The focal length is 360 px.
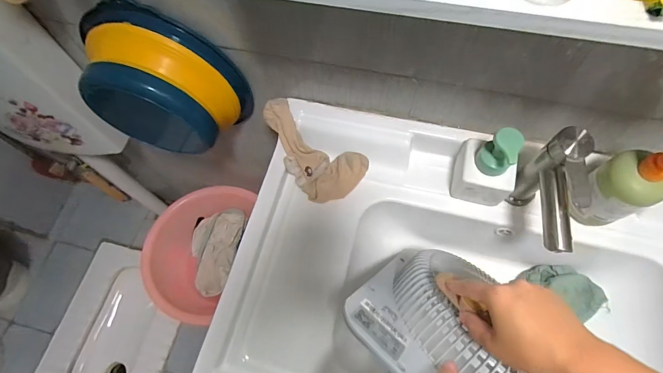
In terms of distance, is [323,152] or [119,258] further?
[119,258]

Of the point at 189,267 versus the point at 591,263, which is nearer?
the point at 591,263

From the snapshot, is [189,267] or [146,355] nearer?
[189,267]

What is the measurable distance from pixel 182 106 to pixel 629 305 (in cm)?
76.8

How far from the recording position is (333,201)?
59.7 cm

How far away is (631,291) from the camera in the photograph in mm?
568

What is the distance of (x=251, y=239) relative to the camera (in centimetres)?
55.7

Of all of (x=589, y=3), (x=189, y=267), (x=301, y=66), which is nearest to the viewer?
(x=589, y=3)

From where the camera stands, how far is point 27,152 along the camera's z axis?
1.28 meters

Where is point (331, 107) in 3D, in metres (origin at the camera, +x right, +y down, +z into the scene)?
(0.000, -0.133, 0.610)

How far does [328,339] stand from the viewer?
0.51 meters

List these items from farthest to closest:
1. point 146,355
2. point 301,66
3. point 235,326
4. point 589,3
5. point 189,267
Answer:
point 146,355, point 189,267, point 301,66, point 235,326, point 589,3

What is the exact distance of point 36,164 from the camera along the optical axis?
4.526ft

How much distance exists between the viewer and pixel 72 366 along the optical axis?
1246 millimetres

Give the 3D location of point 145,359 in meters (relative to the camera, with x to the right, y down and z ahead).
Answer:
(-0.616, 0.570, 1.194)

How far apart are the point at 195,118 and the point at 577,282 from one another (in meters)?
0.69

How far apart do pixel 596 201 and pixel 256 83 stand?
0.54 meters

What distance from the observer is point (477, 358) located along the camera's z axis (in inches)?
14.68

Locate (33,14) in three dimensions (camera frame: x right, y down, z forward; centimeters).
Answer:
(-48.5, -28.0, 58.2)

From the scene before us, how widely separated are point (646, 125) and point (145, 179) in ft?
4.45

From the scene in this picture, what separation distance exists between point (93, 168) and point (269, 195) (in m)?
0.83

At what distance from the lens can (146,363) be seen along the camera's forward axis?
47.07 inches

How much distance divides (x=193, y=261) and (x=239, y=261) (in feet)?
1.95
